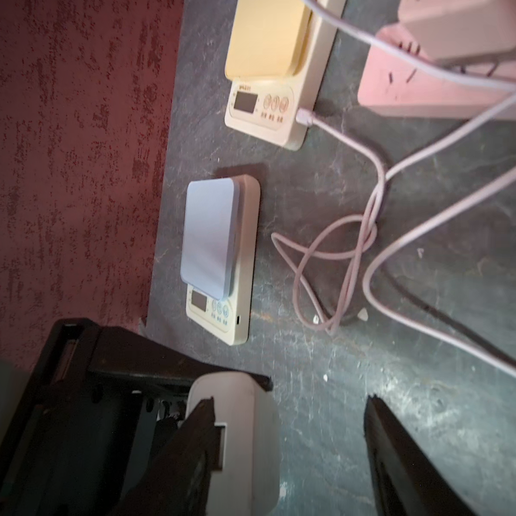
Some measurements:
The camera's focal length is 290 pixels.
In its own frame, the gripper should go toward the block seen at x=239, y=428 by 16 millimeters to the left and 7 millimeters down.
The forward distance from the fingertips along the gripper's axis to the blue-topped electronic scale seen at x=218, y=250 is 222 millimeters.
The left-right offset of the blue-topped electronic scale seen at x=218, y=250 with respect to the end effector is 75 millimeters to the left.
